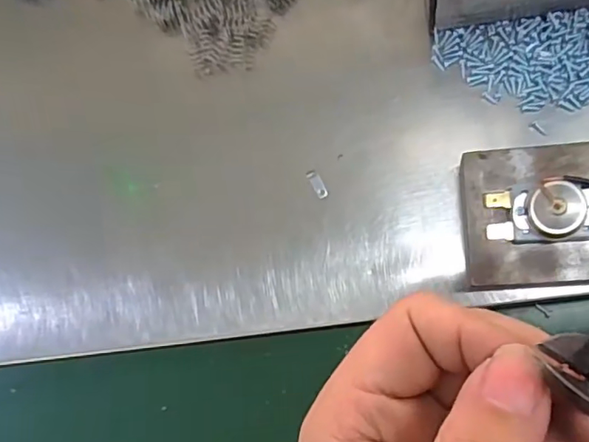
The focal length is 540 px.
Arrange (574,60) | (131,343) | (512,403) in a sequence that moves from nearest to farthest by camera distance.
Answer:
(512,403), (574,60), (131,343)

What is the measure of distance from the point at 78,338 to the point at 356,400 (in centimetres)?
23.1

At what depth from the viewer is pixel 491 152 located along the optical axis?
0.251 metres

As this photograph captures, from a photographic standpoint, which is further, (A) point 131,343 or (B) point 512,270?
(A) point 131,343

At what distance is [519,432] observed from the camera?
112 mm

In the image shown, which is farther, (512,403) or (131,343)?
(131,343)

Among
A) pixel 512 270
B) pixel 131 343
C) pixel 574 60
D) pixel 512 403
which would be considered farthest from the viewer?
pixel 131 343

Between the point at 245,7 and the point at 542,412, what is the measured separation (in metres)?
0.277

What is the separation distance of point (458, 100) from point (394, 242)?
0.268 feet

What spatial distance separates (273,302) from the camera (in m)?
0.291

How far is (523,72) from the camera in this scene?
0.276m

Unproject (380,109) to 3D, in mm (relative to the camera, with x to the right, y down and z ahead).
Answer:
(48, -58, 294)

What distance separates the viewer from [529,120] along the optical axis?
10.71 inches

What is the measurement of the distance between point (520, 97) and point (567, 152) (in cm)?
4.8

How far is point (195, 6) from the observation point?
0.329 m

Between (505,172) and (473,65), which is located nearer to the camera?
(505,172)

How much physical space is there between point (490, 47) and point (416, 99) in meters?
0.047

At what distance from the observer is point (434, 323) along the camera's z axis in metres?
0.136

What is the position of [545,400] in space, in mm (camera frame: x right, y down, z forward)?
(58, 41, 115)

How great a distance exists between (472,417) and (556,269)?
14.5 centimetres

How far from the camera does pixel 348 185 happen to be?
0.293 meters

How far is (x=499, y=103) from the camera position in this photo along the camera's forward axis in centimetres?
27.7

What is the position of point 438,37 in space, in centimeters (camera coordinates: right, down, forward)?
(7.9, -9.7, 29.3)
